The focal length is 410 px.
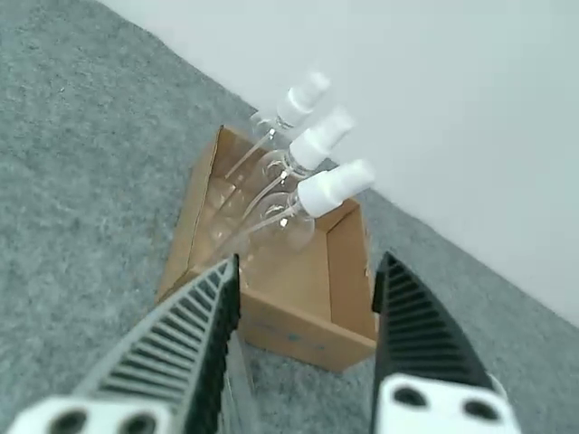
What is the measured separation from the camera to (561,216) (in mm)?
620

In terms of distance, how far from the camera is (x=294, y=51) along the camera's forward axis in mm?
522

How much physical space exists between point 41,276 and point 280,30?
39.3 cm

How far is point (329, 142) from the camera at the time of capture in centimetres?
30.0

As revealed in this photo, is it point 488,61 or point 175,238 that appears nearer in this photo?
point 175,238

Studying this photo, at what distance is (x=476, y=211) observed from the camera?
64.0cm

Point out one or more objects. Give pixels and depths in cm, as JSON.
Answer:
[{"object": "box", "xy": [298, 335], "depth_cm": 32.0}, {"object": "white wall", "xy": [434, 108], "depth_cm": 54.0}]

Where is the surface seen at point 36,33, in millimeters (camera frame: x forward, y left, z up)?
(409, 253, 188)

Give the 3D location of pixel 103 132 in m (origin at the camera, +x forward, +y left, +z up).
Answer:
(0.381, 0.172, 0.082)

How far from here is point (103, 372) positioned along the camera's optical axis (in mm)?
83

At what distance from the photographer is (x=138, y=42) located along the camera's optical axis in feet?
1.623

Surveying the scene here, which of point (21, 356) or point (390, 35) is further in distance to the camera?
point (390, 35)

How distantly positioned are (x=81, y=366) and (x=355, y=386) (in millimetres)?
232

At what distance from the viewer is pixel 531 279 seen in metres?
0.713

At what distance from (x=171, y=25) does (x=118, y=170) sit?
25.8 centimetres

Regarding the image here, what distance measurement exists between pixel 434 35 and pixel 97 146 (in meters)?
0.394

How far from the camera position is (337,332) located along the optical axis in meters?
0.315

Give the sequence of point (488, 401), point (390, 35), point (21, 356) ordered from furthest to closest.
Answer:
point (390, 35) > point (21, 356) > point (488, 401)
